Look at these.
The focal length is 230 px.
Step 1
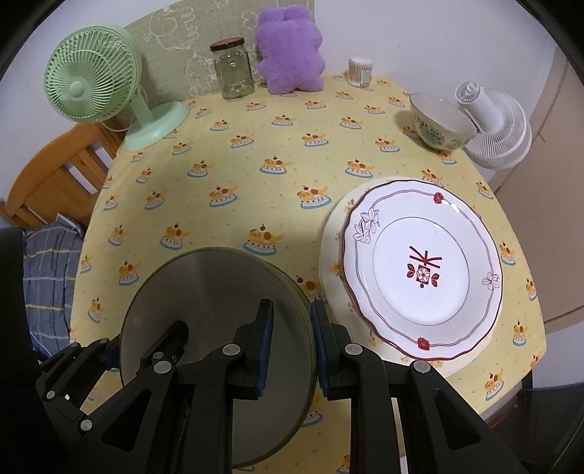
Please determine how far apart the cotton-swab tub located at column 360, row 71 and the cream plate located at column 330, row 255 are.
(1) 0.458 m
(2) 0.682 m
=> (1) 0.458 m
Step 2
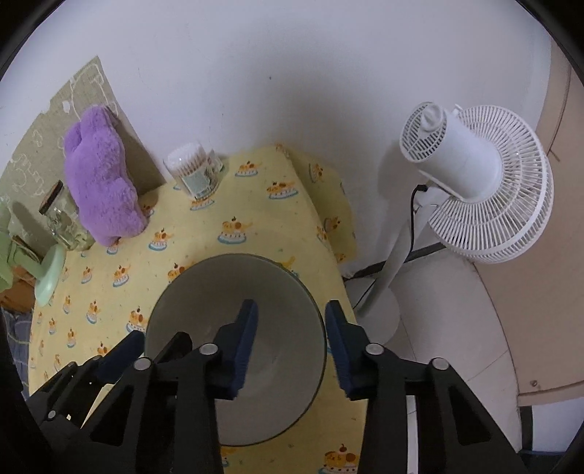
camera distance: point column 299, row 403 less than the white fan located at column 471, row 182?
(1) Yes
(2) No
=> (1) Yes
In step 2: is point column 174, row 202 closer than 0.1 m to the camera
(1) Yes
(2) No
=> (2) No
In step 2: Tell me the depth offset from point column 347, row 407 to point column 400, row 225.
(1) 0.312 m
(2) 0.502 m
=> (2) 0.502 m
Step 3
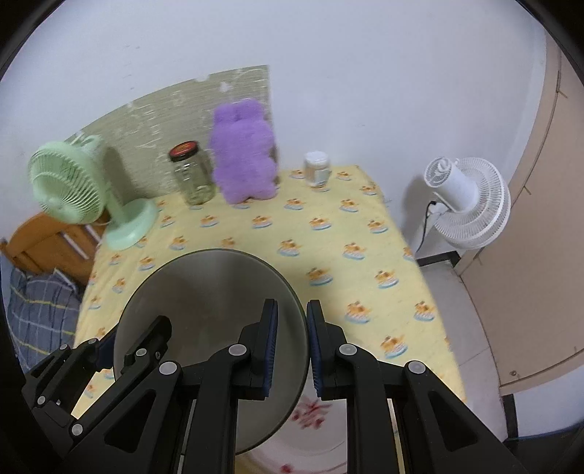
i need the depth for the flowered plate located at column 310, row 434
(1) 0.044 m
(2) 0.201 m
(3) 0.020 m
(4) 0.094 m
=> (2) 0.201 m
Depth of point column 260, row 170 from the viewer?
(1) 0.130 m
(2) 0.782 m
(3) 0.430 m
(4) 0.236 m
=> (3) 0.430 m
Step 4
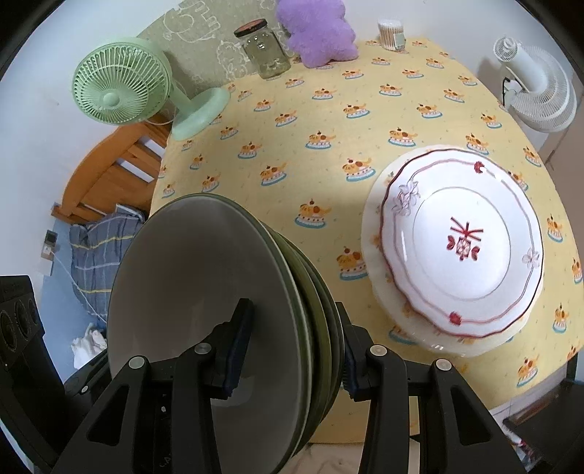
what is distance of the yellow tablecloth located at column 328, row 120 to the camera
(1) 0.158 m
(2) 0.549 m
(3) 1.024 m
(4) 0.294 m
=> (4) 0.294 m
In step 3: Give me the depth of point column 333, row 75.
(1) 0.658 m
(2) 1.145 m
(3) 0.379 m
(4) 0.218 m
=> (3) 0.379 m
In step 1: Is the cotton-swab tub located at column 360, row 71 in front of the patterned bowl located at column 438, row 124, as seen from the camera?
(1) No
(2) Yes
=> (1) No
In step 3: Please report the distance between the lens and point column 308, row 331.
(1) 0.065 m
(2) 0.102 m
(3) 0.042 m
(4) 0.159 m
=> (2) 0.102 m
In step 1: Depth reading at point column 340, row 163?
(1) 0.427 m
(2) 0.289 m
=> (2) 0.289 m
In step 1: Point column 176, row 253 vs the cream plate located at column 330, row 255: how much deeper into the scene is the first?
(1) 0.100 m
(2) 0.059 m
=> (2) 0.059 m
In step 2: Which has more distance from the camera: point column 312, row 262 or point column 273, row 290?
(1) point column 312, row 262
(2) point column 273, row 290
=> (1) point column 312, row 262
